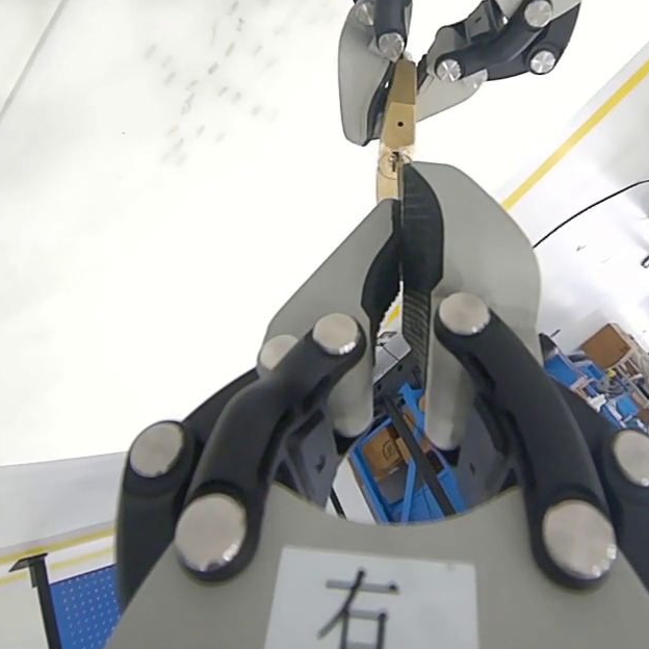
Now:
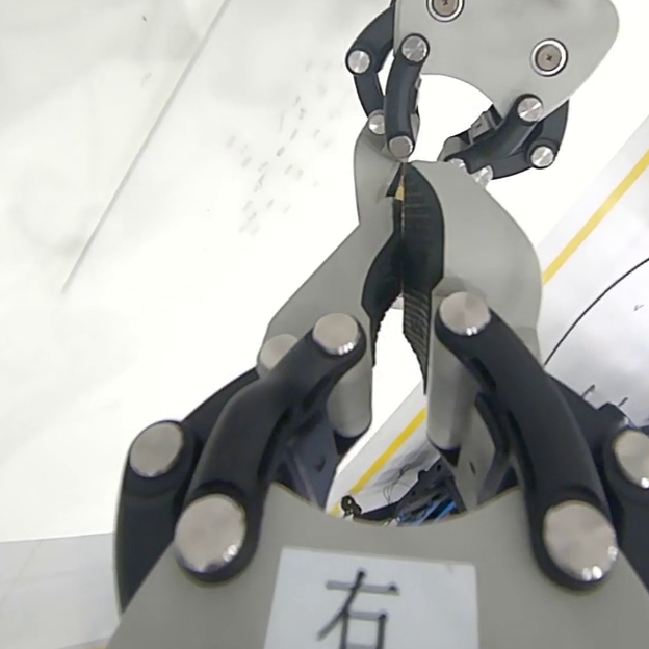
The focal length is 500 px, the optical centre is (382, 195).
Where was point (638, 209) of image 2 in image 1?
[593, 155]
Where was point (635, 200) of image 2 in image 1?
[592, 145]
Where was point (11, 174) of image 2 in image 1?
out of view
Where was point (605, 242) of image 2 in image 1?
[557, 184]
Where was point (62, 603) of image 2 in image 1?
[4, 505]
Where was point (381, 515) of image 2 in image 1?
hidden
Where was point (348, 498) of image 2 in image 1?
hidden
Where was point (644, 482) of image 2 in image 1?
on the gripper
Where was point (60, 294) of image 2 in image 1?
out of view
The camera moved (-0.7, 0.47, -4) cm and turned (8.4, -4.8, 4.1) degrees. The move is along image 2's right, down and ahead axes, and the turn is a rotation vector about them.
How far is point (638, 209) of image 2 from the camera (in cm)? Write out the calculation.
Same point in image 1: (593, 155)
Lens distortion: small
Corrected for the turn = (593, 155) rotated by (-8.4, 4.8, -4.1) degrees = (643, 211)
Disparity in x = 643 - 638 = 5 px, too small to triangulate
Depth by eye ≈ 233.0 cm
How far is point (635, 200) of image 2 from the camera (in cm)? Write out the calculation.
Same point in image 1: (592, 145)
Lens distortion: small
Corrected for the turn = (592, 145) rotated by (-8.4, 4.8, -4.1) degrees = (640, 201)
Disparity in x = 640 - 635 = 5 px, too small to triangulate
Depth by eye ≈ 227.5 cm
